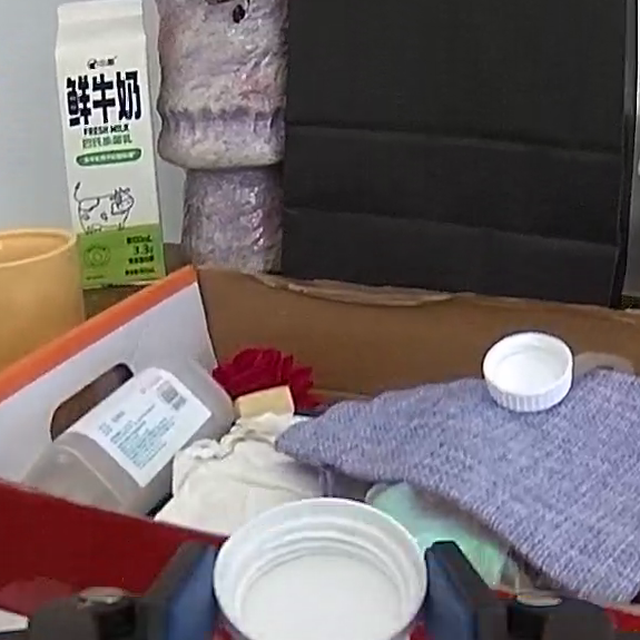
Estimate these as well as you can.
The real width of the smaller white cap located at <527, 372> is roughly 31mm.
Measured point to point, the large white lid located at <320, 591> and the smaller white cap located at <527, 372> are 153mm apart.
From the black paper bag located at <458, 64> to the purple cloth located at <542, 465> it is 382mm.
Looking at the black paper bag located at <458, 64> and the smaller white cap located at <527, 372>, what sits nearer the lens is the smaller white cap.
